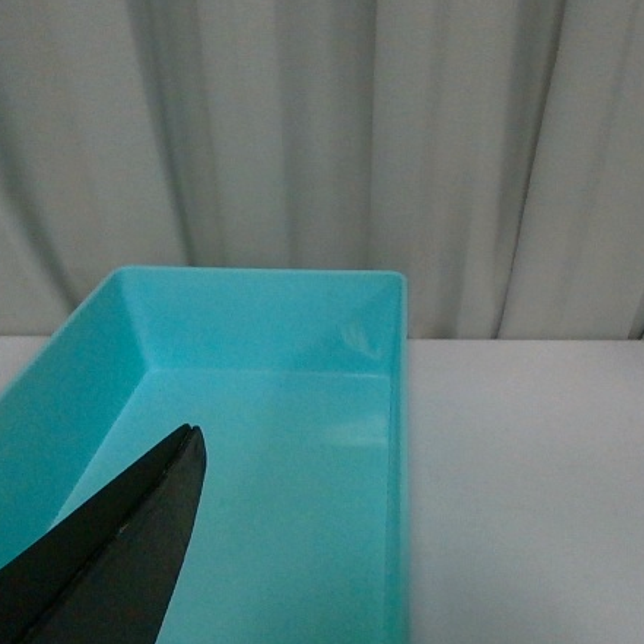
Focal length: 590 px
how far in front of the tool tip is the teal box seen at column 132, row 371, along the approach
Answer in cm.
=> 32.3
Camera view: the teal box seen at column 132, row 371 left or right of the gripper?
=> left
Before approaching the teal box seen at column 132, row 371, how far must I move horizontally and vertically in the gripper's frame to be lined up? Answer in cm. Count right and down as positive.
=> -21.7, 22.5
